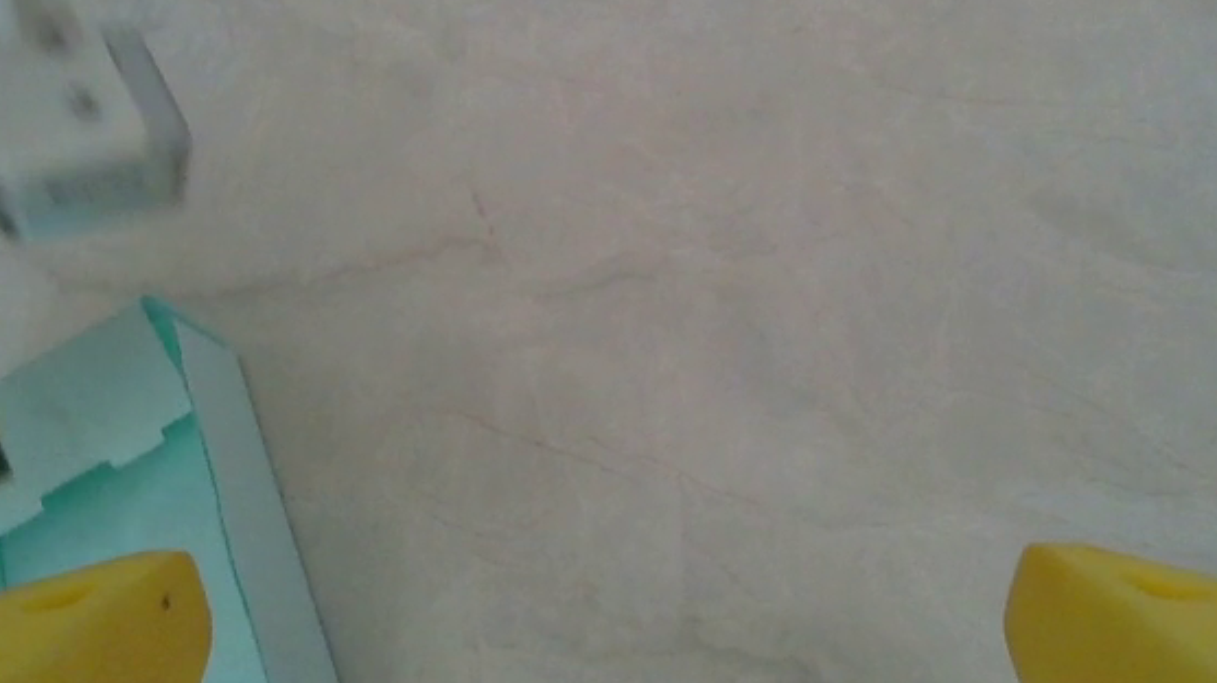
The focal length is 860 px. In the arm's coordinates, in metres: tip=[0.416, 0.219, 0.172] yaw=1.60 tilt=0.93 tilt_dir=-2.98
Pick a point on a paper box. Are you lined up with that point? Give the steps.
Paper box: at (165, 508)
Where the gripper would land if lowered straight down: (711, 651)
Offset right in the picture ≈ -0.175 m
Offset up in the picture ≈ 0.046 m
Picture right, in the arm's axes = (cos(yaw), sin(yaw)) = (cos(1.60), sin(1.60)) = (-0.029, 1.000)
Picture up, in the arm's axes = (-sin(yaw), cos(yaw)) = (-1.000, -0.029)
Move = offset right × picture right + offset up × picture up = -0.175 × (-0.029, 1.000) + 0.046 × (-1.000, -0.029) = (-0.041, -0.176) m
Goal = tip + move = (0.416, 0.219) + (-0.041, -0.176) = (0.375, 0.043) m
Length of the move = √((-0.041)² + (-0.176)²) = 0.181 m
Lined up (within 0.02 m)? 0.181 ≥ 0.02, so no
